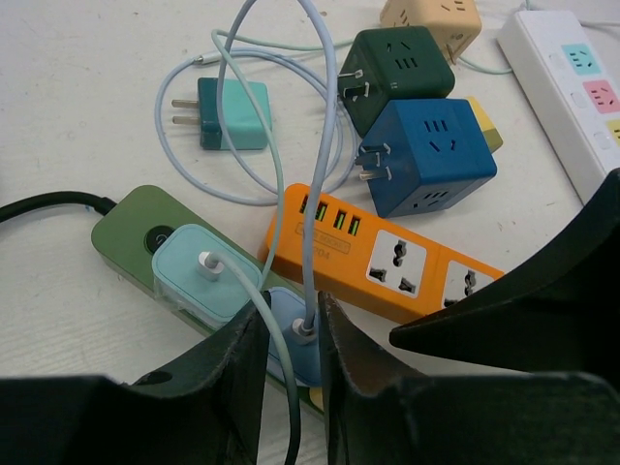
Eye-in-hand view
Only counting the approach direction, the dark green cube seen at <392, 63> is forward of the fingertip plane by 17 cm.
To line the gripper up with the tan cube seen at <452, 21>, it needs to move 11 cm right.
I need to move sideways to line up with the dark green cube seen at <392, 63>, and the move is 6 cm right.
